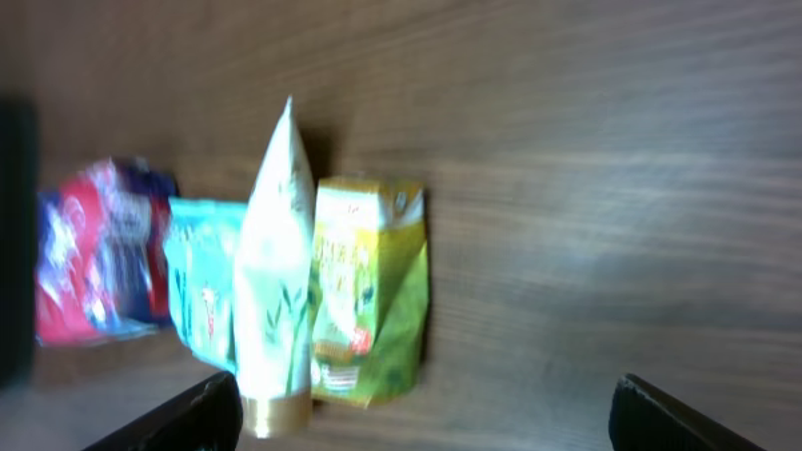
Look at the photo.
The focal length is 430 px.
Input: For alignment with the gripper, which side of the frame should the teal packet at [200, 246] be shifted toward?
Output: right
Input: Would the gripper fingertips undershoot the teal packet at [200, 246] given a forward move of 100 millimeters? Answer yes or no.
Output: yes
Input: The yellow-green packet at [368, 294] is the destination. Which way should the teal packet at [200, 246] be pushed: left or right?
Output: right
